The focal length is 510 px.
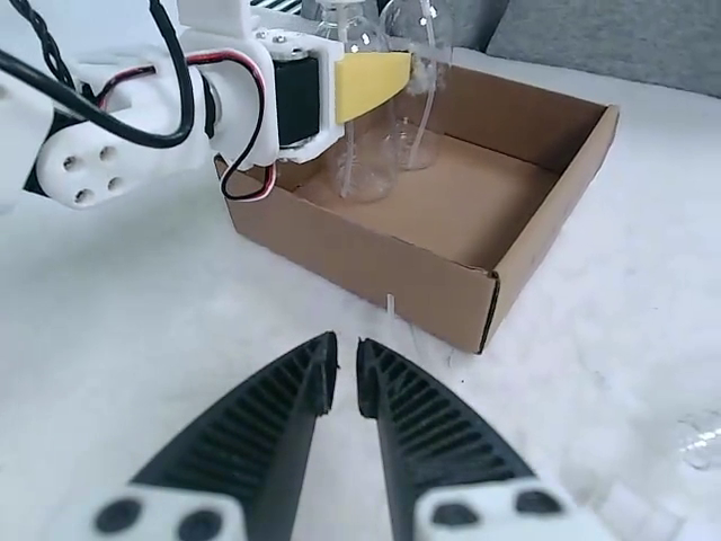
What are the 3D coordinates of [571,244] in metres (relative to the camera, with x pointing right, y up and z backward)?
(0.120, 0.016, -0.302)

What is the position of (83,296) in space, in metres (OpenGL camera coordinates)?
(-0.150, -0.014, -0.268)

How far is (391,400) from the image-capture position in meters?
0.112

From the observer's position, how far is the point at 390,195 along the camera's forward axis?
1.127ft

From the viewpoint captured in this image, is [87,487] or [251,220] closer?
[87,487]

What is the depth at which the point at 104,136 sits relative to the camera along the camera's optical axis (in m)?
0.144

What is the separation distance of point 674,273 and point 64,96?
29.2cm

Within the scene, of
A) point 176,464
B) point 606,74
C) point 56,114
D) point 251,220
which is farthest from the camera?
point 606,74

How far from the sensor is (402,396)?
112mm

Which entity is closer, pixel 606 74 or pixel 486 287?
pixel 486 287

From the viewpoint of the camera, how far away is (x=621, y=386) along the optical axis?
23.3cm

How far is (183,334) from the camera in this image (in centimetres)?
25.4

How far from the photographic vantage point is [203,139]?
17.8 cm

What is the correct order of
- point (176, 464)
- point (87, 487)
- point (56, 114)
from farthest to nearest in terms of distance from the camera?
1. point (87, 487)
2. point (56, 114)
3. point (176, 464)

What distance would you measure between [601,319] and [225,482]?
22.4 centimetres

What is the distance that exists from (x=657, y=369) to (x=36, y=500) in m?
0.274

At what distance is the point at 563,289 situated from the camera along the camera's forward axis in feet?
0.900

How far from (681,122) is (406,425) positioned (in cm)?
39.7

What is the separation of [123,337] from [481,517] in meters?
0.225

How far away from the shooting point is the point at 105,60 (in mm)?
168

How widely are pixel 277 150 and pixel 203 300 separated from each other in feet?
0.352

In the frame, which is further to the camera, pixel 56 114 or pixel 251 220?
pixel 251 220

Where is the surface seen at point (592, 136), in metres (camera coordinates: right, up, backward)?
(0.126, 0.076, -0.289)
